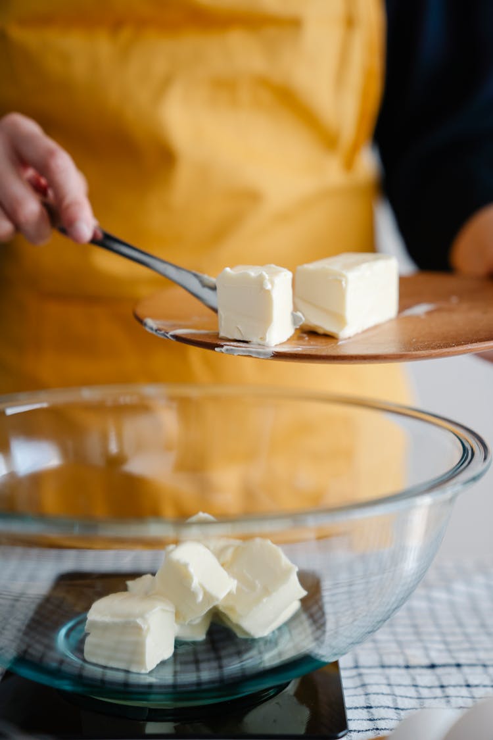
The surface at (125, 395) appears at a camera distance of 64.0 cm.
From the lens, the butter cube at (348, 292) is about 56.1 cm away.
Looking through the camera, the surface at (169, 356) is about 76.3 cm away.
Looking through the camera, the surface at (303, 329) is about 58.5 cm away.
